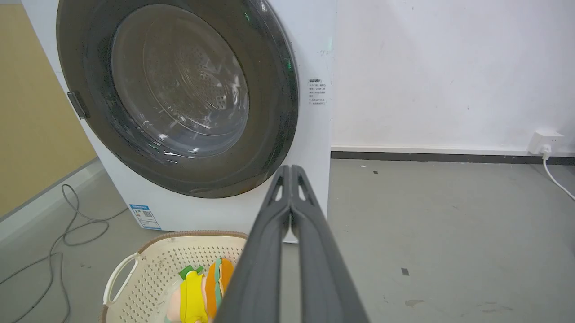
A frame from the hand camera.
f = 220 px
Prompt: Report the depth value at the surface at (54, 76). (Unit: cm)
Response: 88.3 centimetres.

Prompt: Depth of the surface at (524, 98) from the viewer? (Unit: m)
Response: 0.789 metres.

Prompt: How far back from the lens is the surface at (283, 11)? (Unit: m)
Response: 0.342 metres.

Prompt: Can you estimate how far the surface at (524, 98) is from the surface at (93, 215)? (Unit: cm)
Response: 175.5 centimetres.

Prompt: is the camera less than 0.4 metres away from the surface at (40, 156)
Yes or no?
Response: No.

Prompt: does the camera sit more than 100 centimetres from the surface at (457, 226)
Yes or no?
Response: No.

